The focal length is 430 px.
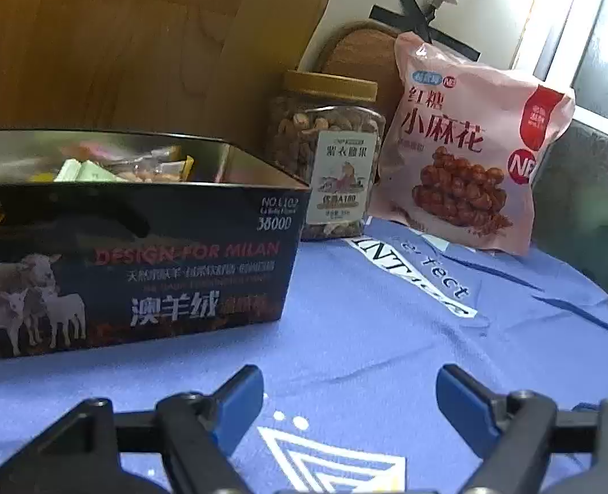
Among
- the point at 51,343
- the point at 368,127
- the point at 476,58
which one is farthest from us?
the point at 476,58

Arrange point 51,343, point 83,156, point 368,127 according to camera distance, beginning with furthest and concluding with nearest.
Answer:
point 368,127 → point 83,156 → point 51,343

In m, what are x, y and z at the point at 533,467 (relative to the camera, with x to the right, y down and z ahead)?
(0.041, 0.040, 0.062)

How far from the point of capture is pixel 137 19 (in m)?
0.304

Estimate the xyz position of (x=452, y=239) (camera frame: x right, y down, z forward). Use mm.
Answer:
(175, -10, 483)

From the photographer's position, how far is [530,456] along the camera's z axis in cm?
6.4

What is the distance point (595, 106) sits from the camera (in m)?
0.527

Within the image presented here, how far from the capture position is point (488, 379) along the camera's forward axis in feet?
0.766

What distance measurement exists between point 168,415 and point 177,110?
0.343 meters

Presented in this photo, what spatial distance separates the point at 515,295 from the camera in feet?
1.251

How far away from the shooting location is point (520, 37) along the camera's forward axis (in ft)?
1.962

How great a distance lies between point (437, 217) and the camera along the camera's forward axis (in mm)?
479

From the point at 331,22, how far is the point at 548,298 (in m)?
0.377

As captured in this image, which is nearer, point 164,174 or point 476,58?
point 164,174

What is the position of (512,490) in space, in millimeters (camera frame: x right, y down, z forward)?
(33, 40, 55)

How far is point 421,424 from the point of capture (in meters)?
0.198

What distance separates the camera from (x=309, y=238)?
0.400 m

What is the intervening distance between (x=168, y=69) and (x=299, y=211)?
0.706 ft

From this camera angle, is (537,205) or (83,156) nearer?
(83,156)

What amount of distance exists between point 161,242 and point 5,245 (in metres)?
0.074

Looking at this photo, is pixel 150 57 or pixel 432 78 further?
pixel 432 78

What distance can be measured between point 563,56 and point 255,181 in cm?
58.9

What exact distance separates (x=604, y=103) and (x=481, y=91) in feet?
0.908
